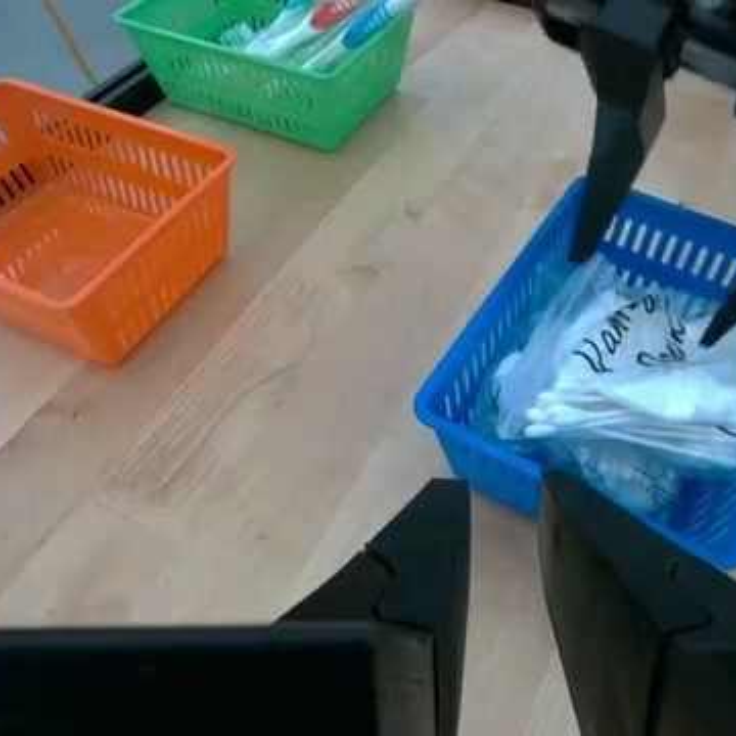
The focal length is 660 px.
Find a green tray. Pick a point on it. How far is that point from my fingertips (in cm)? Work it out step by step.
Where the fingertips would meet: pixel (500, 490), depth ≈ 11.0 cm
Green tray: pixel (303, 105), depth ≈ 37.1 cm
Ahead = object depth - fingertip depth = 37.1 - 11.0 = 26.1 cm
Right of the fingertips ≈ -8.6 cm
Down from the fingertips ≈ -17.1 cm
Total distance = √(ahead² + right² + down²) = √(26.1² + (-8.6)² + (-17.1)²) = 32.4 cm
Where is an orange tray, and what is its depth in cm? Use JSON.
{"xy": [39, 203], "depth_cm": 36.1}
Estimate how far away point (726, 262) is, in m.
0.28
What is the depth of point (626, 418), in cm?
22.1
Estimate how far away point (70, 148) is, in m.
0.35
